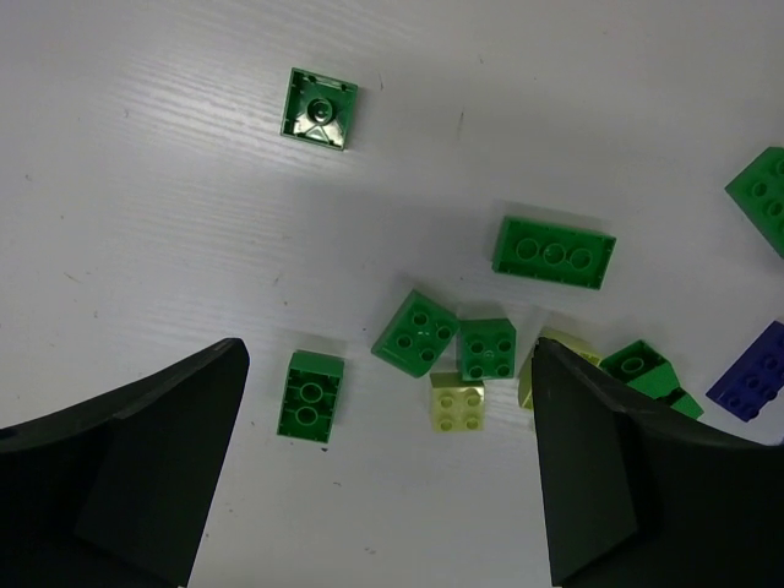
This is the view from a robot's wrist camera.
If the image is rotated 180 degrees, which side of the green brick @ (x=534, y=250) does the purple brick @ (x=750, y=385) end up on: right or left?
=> left
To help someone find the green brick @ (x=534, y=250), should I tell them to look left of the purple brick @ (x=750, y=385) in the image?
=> yes
